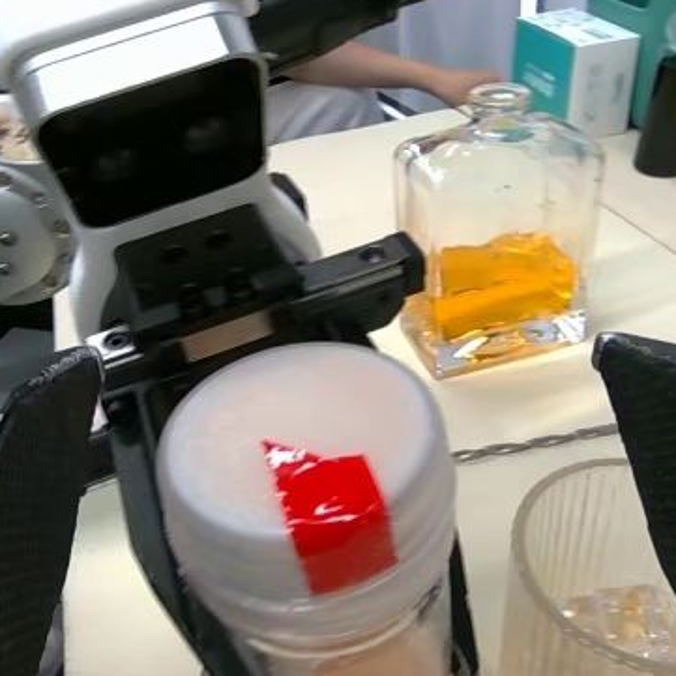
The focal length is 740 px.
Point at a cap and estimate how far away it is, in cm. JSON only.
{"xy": [339, 409], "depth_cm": 9.2}
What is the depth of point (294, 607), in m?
0.08
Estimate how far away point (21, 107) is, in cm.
11.7
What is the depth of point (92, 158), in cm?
12.3
